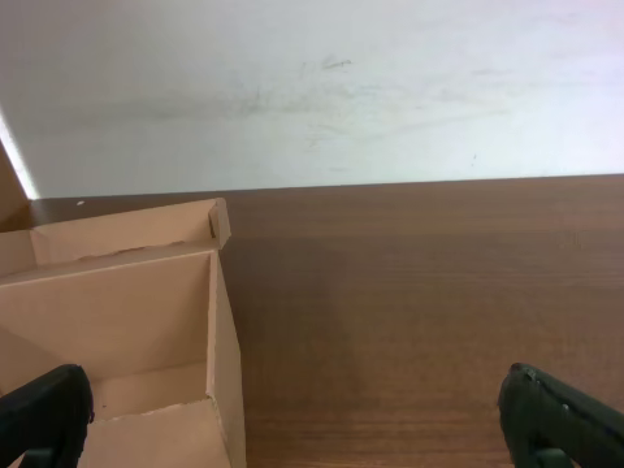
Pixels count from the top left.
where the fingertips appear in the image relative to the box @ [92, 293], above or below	below
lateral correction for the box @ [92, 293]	left
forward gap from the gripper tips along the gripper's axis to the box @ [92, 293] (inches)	7.0
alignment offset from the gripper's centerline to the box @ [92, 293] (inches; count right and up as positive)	(-5.8, -3.8)
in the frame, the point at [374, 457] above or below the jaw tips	below
